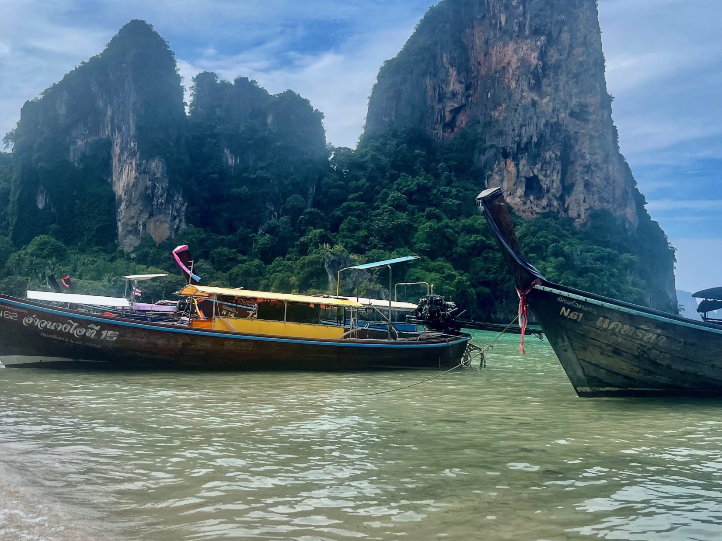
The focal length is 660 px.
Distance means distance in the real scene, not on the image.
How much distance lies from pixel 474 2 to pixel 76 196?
51644 millimetres

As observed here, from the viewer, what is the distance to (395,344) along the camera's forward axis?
49.0 ft

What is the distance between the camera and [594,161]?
2888 inches

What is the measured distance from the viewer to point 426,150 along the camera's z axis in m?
77.7

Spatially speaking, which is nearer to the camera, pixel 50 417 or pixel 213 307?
pixel 50 417

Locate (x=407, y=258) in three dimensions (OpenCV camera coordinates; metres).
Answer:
(1.03, -0.29, 14.64)

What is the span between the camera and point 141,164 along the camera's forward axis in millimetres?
64088

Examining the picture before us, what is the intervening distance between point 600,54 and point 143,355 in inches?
2999

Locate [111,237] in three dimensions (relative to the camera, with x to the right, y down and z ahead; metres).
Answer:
(-25.45, -3.40, 66.03)

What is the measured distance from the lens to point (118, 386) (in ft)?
34.1

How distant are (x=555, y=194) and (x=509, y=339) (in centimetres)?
4115

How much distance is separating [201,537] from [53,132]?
77.5 metres

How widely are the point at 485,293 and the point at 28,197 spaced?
49.8 meters

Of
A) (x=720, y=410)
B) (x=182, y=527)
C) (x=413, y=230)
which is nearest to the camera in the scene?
(x=182, y=527)

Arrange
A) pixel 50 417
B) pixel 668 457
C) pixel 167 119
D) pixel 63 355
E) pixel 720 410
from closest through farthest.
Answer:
pixel 668 457 < pixel 50 417 < pixel 720 410 < pixel 63 355 < pixel 167 119

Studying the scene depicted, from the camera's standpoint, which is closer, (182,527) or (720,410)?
(182,527)

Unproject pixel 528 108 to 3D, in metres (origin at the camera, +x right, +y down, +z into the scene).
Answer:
(18.48, -18.02, 72.83)

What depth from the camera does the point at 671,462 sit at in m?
6.02

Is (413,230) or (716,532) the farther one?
(413,230)

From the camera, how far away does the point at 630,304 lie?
10067 mm

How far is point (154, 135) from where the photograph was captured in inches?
2584

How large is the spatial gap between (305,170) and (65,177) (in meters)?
26.1

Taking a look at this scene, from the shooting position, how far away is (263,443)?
20.5 feet
